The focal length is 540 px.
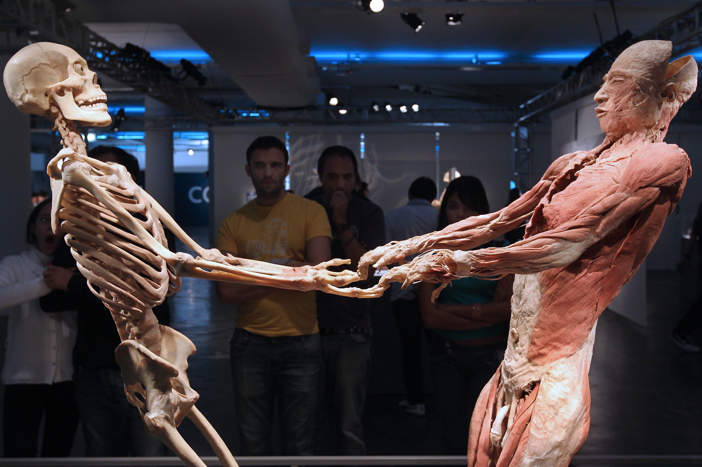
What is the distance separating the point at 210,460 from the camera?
7.63ft

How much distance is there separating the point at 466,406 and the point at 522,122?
1128cm

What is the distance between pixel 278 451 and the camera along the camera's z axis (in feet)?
13.2

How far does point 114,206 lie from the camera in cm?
148

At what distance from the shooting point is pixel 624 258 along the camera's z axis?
1.52 m

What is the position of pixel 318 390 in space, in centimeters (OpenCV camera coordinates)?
(-29, 143, 488)

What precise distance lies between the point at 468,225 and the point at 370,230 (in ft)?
5.11

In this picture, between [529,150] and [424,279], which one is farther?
[529,150]

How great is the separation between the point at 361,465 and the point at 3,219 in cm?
279

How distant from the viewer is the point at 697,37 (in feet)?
20.3

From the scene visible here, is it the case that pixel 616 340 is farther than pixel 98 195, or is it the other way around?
pixel 616 340

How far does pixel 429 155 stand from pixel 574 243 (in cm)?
1135

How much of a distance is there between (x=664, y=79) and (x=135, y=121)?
16.1 metres

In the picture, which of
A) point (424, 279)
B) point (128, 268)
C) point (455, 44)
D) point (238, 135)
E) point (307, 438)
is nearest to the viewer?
point (424, 279)

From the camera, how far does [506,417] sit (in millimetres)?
1646

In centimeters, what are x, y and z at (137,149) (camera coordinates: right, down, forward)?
(-965, -382, 2425)

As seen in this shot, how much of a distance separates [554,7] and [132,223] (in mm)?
6580

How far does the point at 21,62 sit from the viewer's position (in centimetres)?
150

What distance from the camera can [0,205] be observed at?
3516mm

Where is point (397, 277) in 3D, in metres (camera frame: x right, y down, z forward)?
(0.11, 0.11, 1.28)

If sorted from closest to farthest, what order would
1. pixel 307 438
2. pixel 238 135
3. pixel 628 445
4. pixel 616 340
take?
pixel 307 438 → pixel 628 445 → pixel 616 340 → pixel 238 135

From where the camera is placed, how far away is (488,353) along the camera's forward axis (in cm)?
279

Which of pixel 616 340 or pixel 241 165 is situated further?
pixel 241 165
